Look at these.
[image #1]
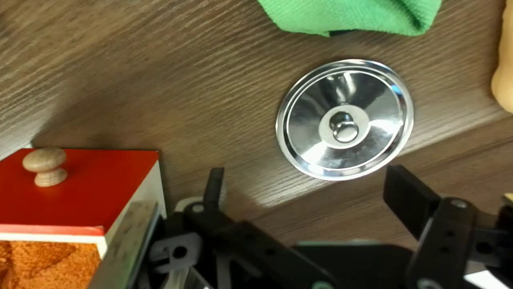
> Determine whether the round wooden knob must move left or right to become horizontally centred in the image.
right
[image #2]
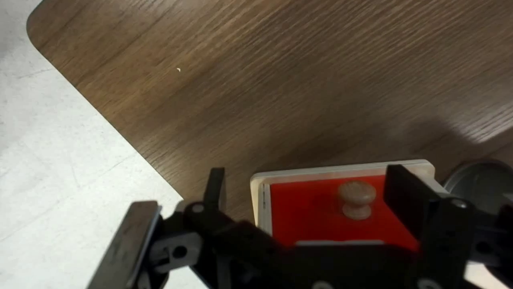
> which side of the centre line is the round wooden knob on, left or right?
right
